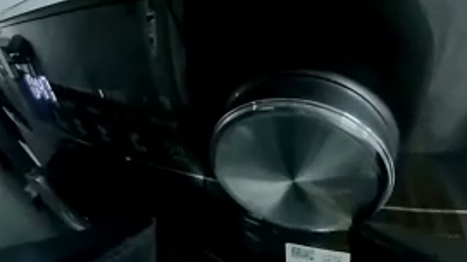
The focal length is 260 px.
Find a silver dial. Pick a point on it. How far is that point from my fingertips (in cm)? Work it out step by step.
Where the fingertips would meet: at (228, 220), depth ≈ 10.7 cm
Silver dial: at (302, 152), depth ≈ 7.7 cm
Ahead = object depth - fingertip depth = 7.7 - 10.7 = -3.0 cm
Right of the fingertips ≈ 2.4 cm
Down from the fingertips ≈ -3.7 cm
Straight-line distance = √(ahead² + right² + down²) = √((-3.0)² + 2.4² + (-3.7)²) = 5.3 cm
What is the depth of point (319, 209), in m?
0.095
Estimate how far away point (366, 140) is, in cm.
6.8
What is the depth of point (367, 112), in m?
0.073
